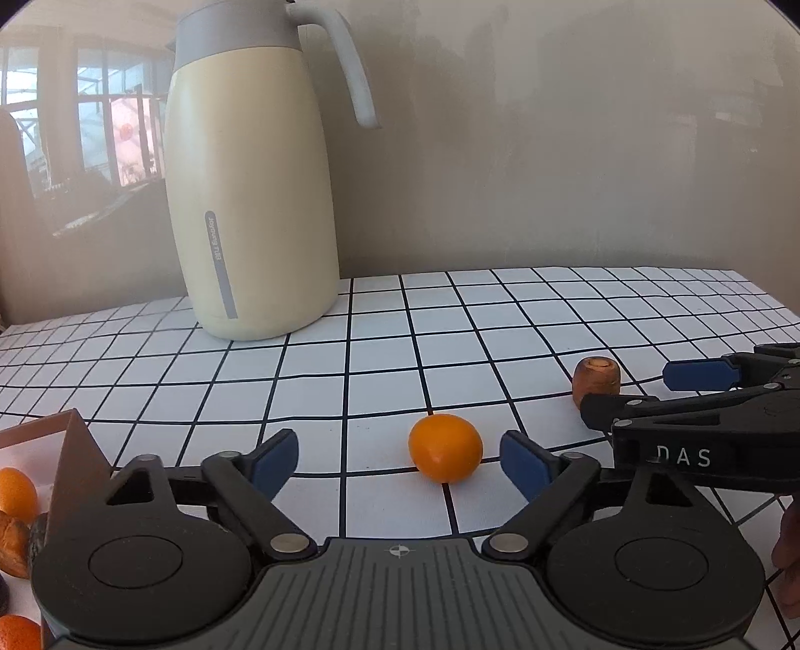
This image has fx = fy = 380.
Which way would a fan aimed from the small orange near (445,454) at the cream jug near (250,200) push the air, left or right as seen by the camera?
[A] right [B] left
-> [B] left
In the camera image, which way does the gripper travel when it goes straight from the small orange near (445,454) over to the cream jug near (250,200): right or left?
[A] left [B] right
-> [A] left
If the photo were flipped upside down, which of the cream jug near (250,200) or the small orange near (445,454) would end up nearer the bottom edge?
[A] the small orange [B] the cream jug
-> [B] the cream jug
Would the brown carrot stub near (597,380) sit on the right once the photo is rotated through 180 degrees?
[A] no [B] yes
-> [A] no
